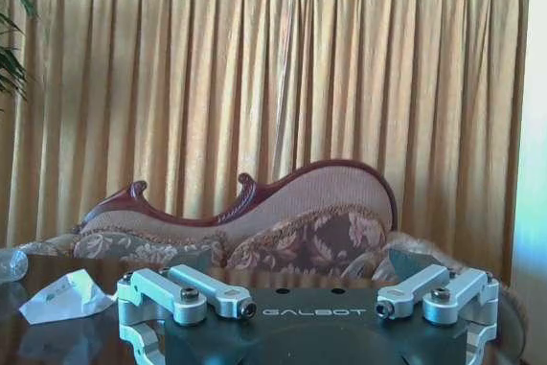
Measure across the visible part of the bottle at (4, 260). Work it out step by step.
Real span ≈ 5.6 cm
Edge pixels: (4, 248), (4, 282)
Span in pixels = 282 - 248 = 34 px
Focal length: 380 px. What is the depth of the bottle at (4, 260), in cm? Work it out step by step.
Distance from the camera = focal length * real span / span in pixels = 380 * 5.6 / 34 = 62.6 cm
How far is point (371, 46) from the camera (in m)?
2.554
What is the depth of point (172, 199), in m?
2.521
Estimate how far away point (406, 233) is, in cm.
253.1
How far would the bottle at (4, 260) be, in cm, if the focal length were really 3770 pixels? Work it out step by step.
Distance from the camera = focal length * real span / span in pixels = 3770 * 5.6 / 34 = 620.9 cm
